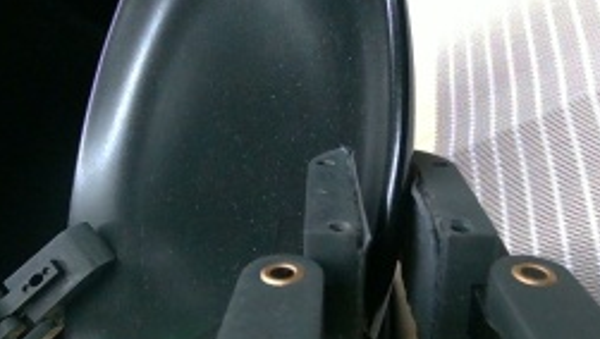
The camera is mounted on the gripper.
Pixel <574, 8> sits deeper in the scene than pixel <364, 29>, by 12.4 centimeters.
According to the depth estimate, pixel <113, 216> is 24.0 centimeters from the camera.
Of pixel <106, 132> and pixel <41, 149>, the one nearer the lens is pixel <106, 132>.
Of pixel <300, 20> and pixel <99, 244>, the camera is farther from pixel <99, 244>.
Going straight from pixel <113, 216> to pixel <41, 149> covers 123.6 centimeters.
